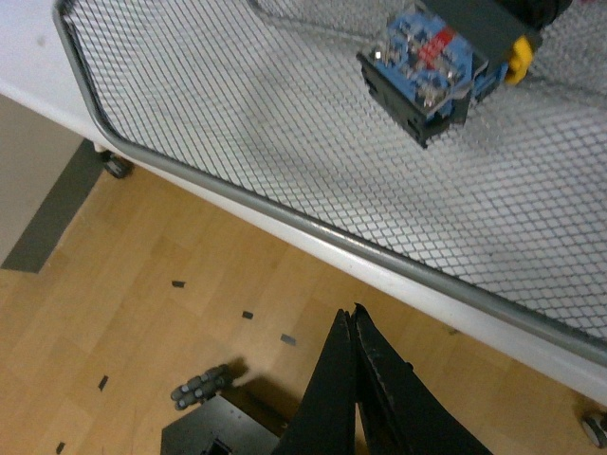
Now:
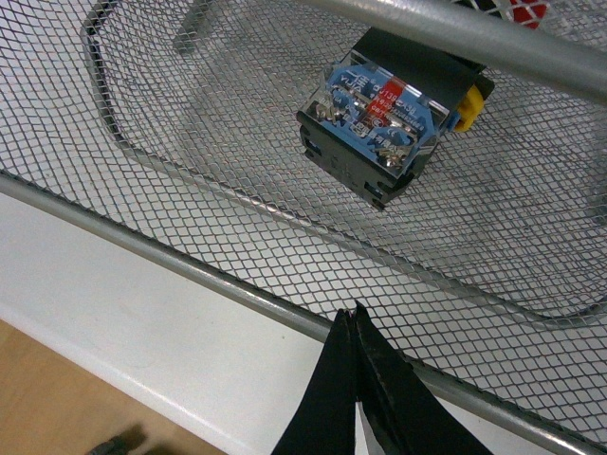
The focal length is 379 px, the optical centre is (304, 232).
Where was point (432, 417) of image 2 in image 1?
on the gripper
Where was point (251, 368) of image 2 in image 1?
[379, 216]
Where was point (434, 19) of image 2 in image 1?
out of view
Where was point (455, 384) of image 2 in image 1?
on the gripper
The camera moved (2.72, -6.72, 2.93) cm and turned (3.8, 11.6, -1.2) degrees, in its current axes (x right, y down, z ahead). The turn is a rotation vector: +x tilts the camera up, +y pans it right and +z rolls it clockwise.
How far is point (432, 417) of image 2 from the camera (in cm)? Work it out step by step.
In image 1: it moves with the camera, so can't triangulate
Estimated depth ≈ 6.4 cm
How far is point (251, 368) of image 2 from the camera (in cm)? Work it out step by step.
In image 1: (379, 216)
Lens distortion: small
With the camera's turn undone = (379, 216) rotated by (-3.8, -11.6, 1.2) degrees = (301, 242)
Shift in y = 242 - 368 = -126 px
Pixels from centre = 242 - 232 = 10 px
Depth = (focal length × move down - pixels from centre × move ahead) / shift = (379 × (-6.72) - 10 × 2.93) / (-126) = (-2546.88 - 29.3) / (-126) = -2576.18 / (-126) = 20.4 cm
